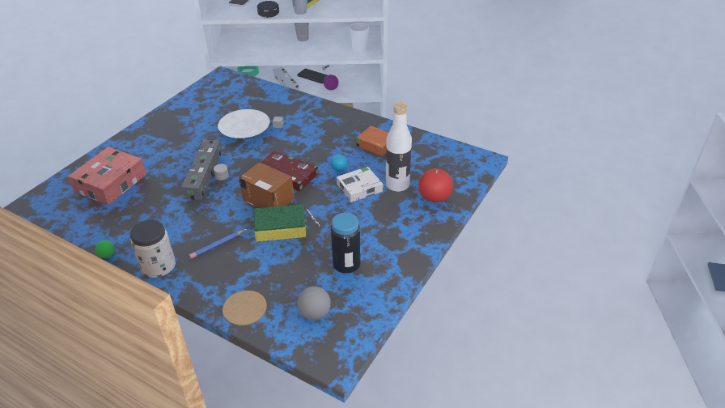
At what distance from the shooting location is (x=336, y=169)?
1606mm

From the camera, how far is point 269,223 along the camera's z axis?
4.665 ft

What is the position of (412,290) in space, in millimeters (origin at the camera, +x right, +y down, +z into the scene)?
(104, 180, 1318)

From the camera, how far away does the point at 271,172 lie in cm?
150.5

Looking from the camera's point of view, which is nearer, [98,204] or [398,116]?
[398,116]

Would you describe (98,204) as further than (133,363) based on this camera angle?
Yes

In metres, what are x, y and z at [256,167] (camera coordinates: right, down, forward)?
(-0.257, -0.089, 1.522)

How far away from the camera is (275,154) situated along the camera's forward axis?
163.9 centimetres

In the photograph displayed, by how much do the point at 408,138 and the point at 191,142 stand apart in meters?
0.63

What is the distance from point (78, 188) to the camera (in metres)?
1.55

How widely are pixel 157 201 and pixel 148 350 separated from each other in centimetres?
96.9

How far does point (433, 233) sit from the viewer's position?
1445mm

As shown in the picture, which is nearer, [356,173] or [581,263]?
[356,173]

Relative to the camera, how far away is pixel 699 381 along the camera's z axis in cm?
184.8

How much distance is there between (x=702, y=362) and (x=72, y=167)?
1.89m

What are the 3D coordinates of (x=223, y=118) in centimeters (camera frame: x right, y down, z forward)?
(-39.3, -24.1, 178.0)

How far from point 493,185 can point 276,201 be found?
4.282ft

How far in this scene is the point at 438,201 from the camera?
59.24 inches

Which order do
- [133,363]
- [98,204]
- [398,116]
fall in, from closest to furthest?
[133,363] → [398,116] → [98,204]

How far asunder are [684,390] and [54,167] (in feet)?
8.19

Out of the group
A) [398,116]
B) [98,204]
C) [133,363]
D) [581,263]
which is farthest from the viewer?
[581,263]

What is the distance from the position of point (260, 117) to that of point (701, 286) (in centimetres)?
136.7

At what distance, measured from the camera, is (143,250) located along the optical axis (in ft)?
4.23
